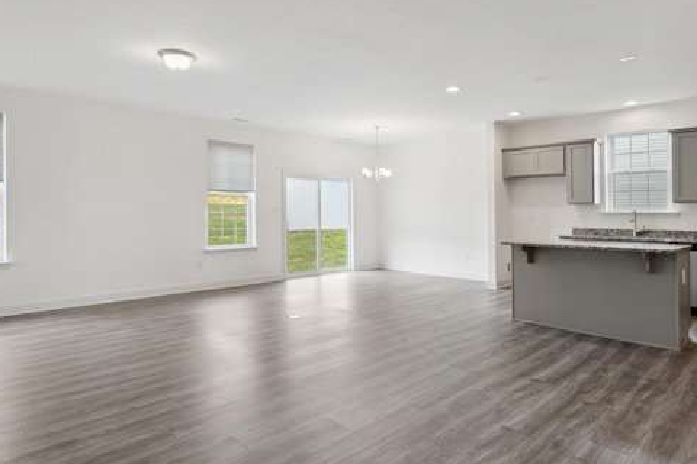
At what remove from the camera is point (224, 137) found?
24.0 ft

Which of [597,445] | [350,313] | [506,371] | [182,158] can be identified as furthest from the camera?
[182,158]

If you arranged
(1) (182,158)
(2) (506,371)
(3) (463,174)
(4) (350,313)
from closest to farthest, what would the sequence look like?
1. (2) (506,371)
2. (4) (350,313)
3. (1) (182,158)
4. (3) (463,174)

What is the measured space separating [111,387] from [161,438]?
3.24 feet

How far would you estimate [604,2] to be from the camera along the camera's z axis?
3.11m

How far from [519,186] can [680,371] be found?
4.48 metres

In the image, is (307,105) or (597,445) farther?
(307,105)

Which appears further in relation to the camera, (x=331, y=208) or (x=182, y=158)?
(x=331, y=208)

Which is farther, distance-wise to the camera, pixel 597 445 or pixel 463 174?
pixel 463 174

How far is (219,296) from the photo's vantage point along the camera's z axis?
6646 millimetres

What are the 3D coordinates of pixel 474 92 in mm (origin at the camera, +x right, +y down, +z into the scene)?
(1602, -1798, 5507)

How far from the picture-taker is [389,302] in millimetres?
6228

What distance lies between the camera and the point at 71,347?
13.6 ft

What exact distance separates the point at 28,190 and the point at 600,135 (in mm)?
8025

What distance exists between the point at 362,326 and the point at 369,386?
168 cm

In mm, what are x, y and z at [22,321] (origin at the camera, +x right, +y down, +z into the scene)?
(-3831, 1040, 5115)

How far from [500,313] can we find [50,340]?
16.5 ft

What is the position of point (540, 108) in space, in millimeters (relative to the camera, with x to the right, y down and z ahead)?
(2822, -1833, 6359)

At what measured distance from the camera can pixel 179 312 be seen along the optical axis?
5577mm

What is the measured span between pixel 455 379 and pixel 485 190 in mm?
5180

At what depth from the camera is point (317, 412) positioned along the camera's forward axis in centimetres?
283

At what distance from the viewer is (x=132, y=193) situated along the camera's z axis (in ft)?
20.8

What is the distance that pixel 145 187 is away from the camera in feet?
21.2
